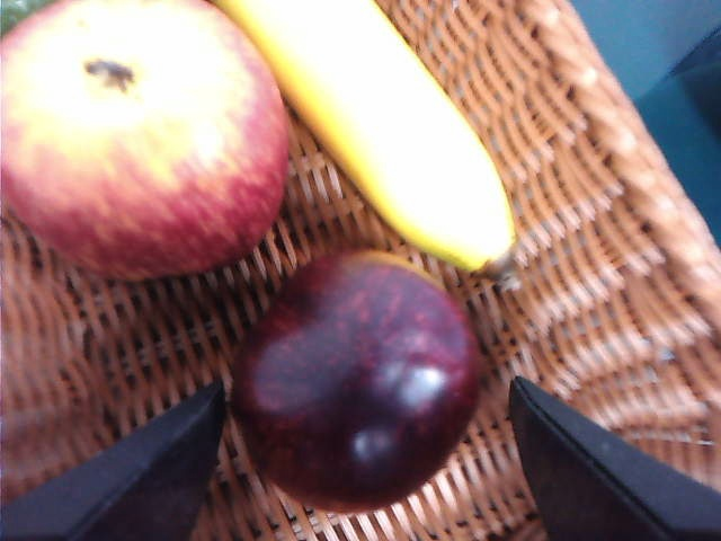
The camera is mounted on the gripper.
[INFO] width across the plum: 5 centimeters
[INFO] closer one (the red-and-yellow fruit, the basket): the red-and-yellow fruit
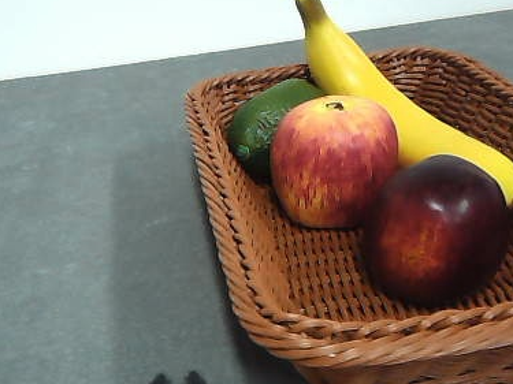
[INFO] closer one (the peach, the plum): the plum
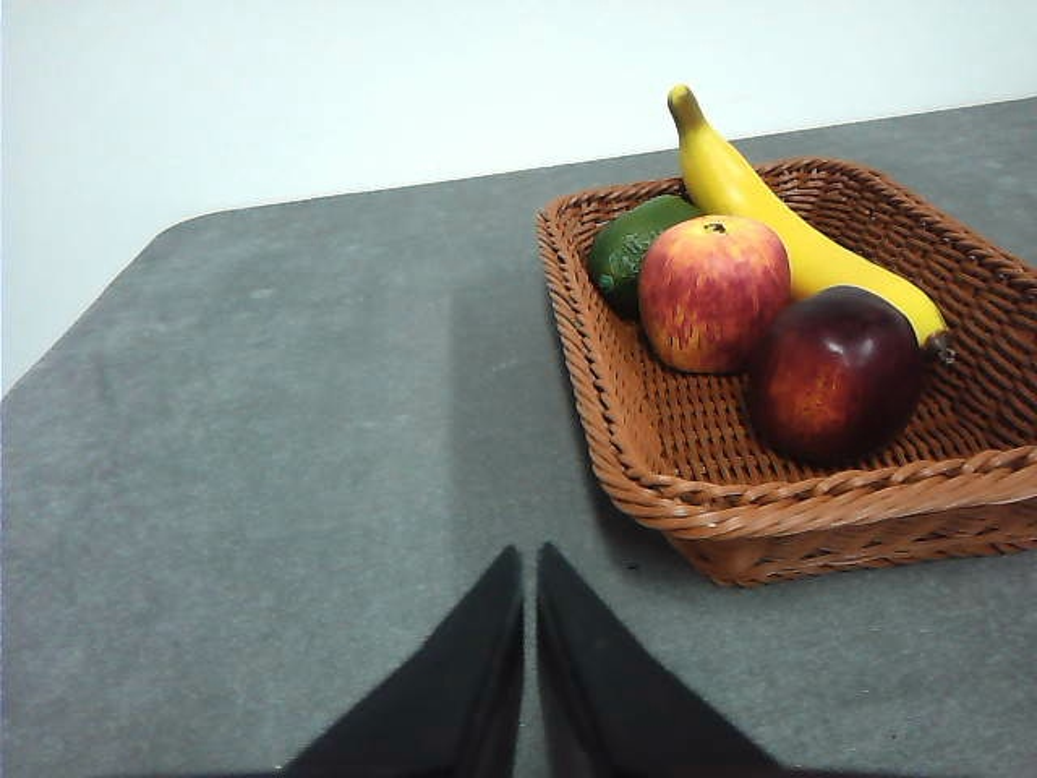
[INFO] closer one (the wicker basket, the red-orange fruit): the wicker basket
